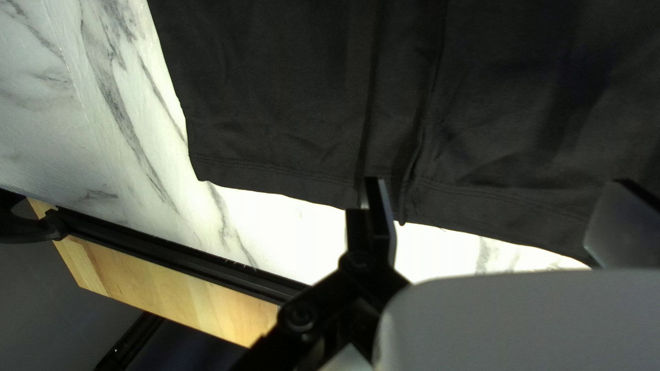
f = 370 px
Please tell me the depth of the stitched hem seen at column 275, row 168 as seen from the camera. (in centimeters)

approximately 23.8 centimetres

The spot at column 396, row 175 is how far from the camera in centimeters?

approximately 21.2 centimetres

Estimate depth: the spot at column 125, row 85. (in centimeters)

approximately 24.1 centimetres

How far does the camera sit from the spot at column 265, row 284 in centimeters?

approximately 31.2 centimetres

